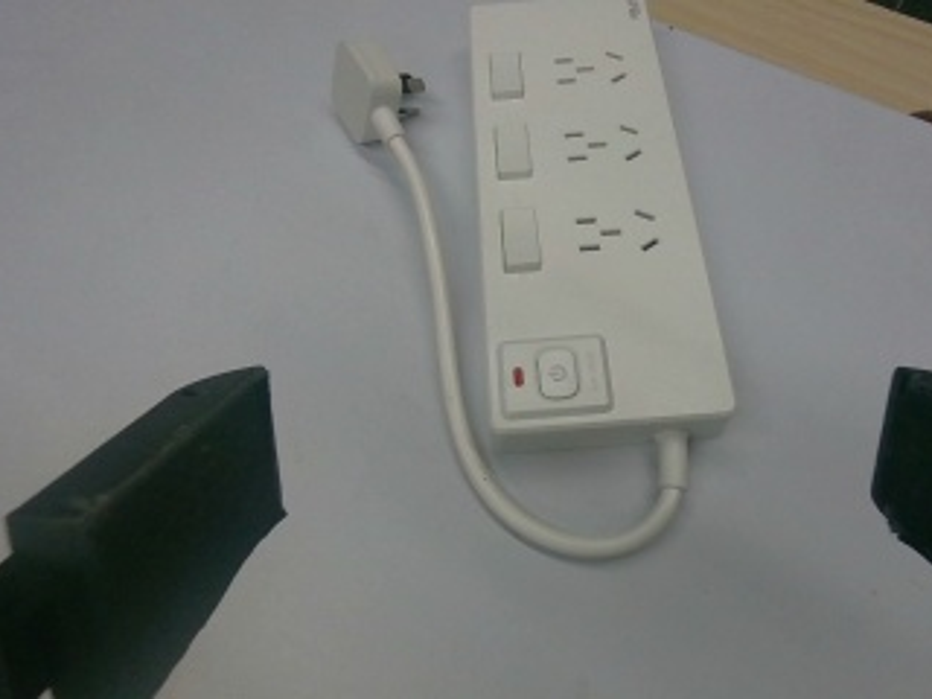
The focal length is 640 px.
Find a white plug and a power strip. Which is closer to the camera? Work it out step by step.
White plug: pixel (371, 85), depth ≈ 27.1 cm
Power strip: pixel (604, 333), depth ≈ 22.8 cm
Compare the depths: 22.8 < 27.1
Answer: power strip
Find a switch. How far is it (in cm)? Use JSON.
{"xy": [514, 158], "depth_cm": 26.1}
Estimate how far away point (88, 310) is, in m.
0.269
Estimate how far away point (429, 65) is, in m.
0.322
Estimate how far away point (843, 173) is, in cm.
28.4
